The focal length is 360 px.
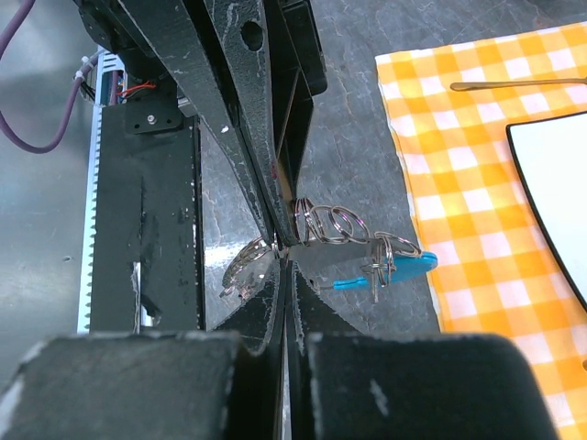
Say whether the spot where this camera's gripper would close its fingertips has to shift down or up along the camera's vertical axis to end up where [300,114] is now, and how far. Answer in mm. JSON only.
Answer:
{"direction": "up", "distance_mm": 73}

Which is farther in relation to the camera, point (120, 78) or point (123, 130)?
point (120, 78)

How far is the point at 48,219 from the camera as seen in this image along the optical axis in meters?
0.408

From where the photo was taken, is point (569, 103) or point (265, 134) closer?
point (265, 134)

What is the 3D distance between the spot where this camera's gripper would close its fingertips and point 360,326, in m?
0.224

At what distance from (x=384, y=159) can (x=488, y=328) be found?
200 millimetres

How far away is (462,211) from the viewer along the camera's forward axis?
368mm

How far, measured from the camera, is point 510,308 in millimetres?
335

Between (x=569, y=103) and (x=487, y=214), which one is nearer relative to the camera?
(x=487, y=214)

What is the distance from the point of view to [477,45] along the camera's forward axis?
433 millimetres

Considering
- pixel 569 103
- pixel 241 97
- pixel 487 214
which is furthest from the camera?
pixel 569 103

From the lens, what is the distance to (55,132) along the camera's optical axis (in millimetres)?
446

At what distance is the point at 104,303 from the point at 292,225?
30.3 cm

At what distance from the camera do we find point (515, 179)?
14.73 inches

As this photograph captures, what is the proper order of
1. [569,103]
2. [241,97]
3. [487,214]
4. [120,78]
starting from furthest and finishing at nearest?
[120,78] > [569,103] > [487,214] > [241,97]

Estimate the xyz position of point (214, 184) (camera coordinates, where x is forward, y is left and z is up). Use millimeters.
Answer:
(408, 88, 41)

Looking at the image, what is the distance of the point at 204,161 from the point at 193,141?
1.19 inches

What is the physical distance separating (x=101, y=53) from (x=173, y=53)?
456mm

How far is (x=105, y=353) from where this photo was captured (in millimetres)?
34

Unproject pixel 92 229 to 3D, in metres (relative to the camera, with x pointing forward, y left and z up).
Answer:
(0.398, 0.223, -0.010)

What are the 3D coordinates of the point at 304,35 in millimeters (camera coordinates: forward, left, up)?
(154, -5, 80)

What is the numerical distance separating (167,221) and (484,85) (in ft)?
1.304

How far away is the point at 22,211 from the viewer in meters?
0.414

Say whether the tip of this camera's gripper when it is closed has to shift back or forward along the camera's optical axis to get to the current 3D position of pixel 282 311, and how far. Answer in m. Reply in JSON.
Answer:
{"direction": "back", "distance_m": 0.052}

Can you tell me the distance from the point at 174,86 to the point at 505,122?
39.2cm

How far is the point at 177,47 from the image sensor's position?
0.123 metres

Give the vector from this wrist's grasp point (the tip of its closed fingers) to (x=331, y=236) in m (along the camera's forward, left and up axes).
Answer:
(0.031, -0.022, 0.013)
